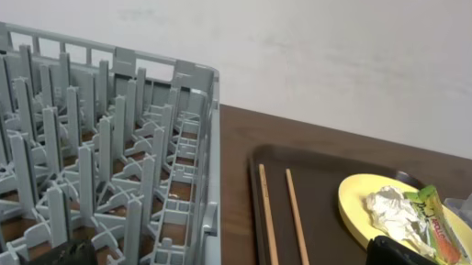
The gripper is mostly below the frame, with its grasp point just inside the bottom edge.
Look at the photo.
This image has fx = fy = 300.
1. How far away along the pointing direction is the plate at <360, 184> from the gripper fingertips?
30.4 centimetres
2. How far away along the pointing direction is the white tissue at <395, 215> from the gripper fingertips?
22.5 centimetres
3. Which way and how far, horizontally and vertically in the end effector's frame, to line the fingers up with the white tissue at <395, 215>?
20.8 centimetres right; 16.6 centimetres down
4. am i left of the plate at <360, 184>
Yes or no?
yes
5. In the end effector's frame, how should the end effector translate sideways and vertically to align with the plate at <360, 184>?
19.6 centimetres right; 17.2 centimetres down
